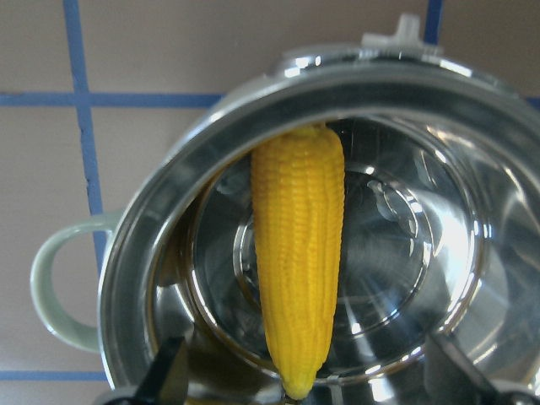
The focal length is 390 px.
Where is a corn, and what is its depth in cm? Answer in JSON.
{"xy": [299, 166], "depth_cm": 19.3}
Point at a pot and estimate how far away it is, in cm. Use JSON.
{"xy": [402, 287], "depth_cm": 27.4}
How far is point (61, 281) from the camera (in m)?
0.316
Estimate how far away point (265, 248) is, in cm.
21.5
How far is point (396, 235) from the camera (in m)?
0.266
